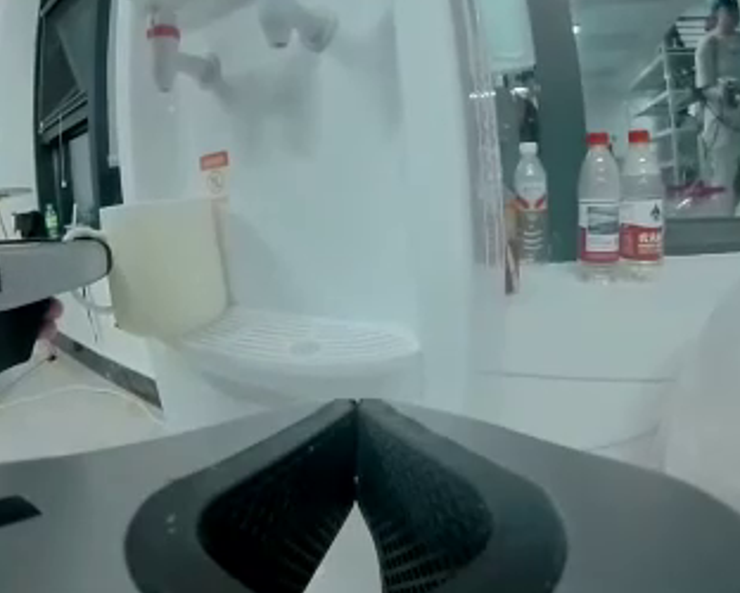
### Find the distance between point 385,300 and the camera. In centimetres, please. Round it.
Somewhere near 23 cm.

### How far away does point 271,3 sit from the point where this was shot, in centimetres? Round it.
It's roughly 15 cm from the lens.

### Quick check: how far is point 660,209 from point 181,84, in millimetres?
They're about 608 mm apart.

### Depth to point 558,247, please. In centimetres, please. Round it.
Its depth is about 63 cm.

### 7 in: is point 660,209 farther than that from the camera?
Yes

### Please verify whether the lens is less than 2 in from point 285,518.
No

